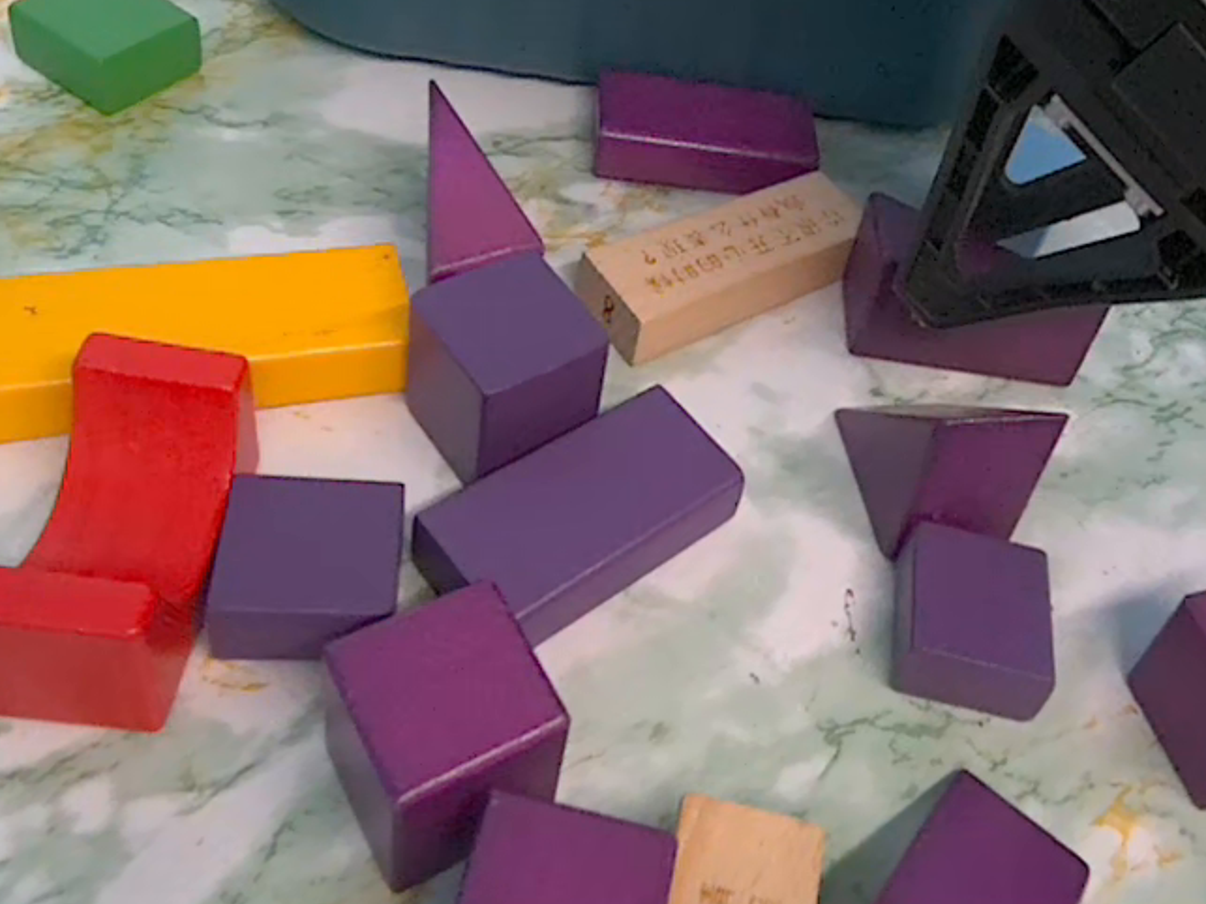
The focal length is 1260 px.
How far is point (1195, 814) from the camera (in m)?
0.25
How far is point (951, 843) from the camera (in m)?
0.22
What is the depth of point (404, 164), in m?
0.32
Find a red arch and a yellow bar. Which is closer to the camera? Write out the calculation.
Red arch: pixel (139, 505), depth ≈ 22.3 cm
Yellow bar: pixel (154, 312), depth ≈ 25.3 cm
Compare the depths: 22.3 < 25.3
Answer: red arch
